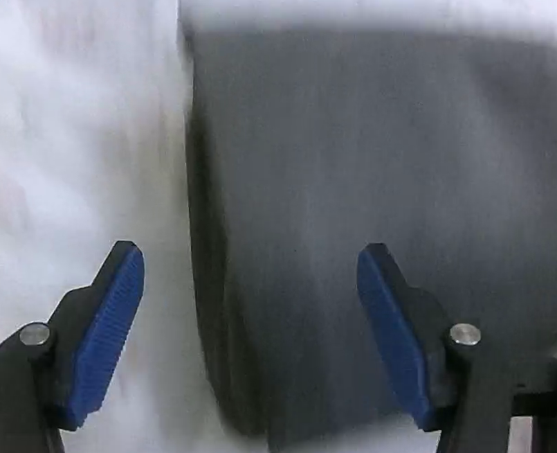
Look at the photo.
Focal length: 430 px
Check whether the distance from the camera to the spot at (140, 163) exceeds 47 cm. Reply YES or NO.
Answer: NO
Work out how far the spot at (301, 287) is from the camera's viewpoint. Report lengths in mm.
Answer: Looking through the camera, the spot at (301, 287) is about 184 mm away.
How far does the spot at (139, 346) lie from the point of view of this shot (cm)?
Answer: The z-distance from the camera to the spot at (139, 346) is 19.9 cm.
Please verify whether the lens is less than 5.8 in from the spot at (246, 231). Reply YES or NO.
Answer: NO
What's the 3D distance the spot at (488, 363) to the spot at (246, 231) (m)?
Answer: The direct distance between the spot at (488, 363) and the spot at (246, 231) works out to 0.128 m.
